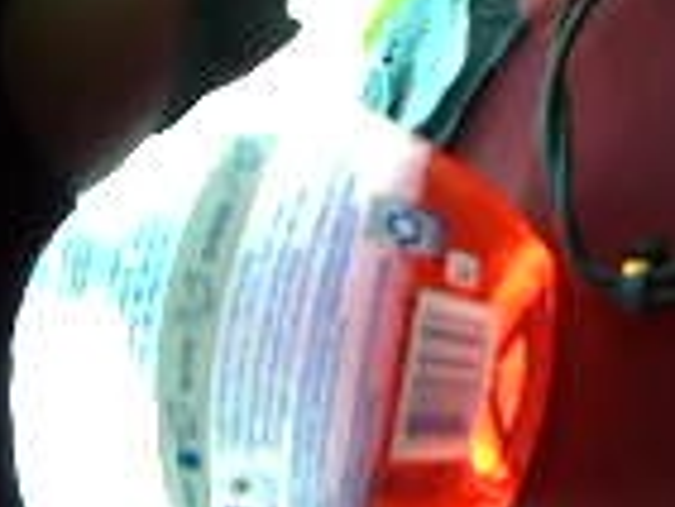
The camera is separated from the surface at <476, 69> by 0.194 meters.
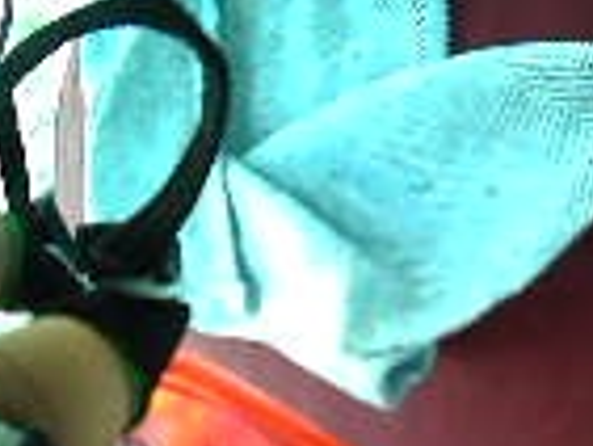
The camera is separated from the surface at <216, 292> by 0.150 meters.
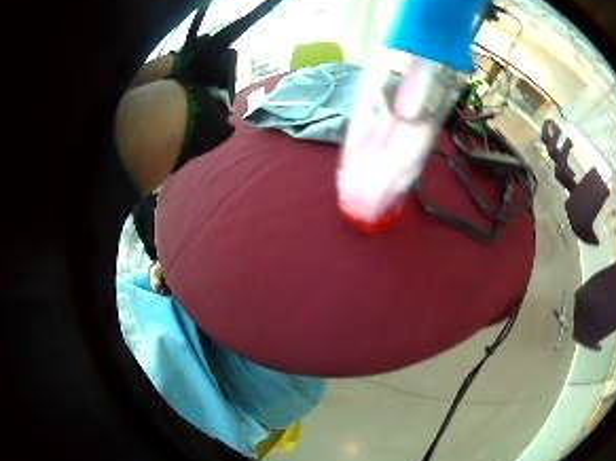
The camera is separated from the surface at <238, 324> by 0.167 meters.
